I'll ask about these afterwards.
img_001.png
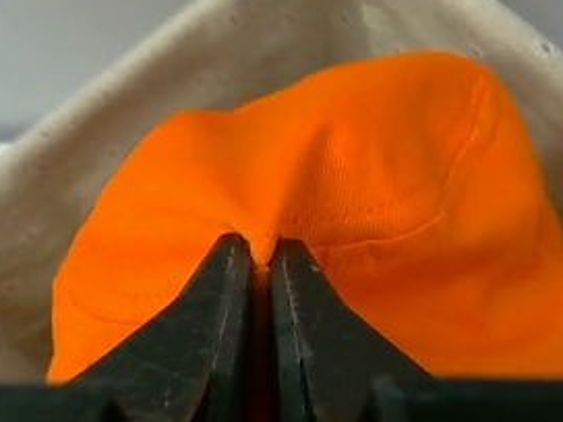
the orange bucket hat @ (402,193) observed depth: 193 mm
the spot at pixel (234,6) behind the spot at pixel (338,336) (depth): 220 mm
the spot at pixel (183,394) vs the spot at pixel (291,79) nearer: the spot at pixel (183,394)
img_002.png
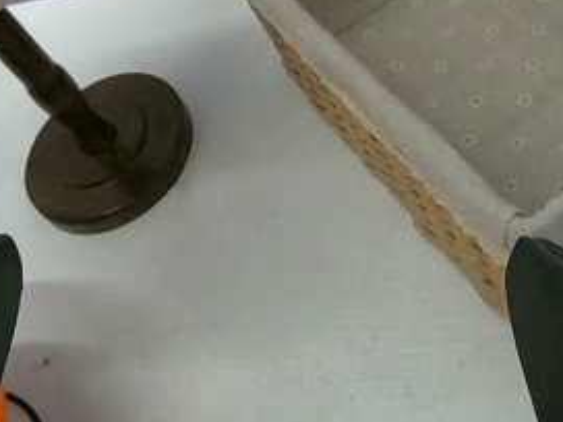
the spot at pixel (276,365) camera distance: 549 mm
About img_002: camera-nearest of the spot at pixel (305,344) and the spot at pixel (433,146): the spot at pixel (433,146)
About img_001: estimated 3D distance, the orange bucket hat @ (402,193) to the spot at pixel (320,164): 21 mm
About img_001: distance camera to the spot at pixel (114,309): 172 mm
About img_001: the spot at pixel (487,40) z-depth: 284 mm
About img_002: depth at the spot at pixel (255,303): 579 mm
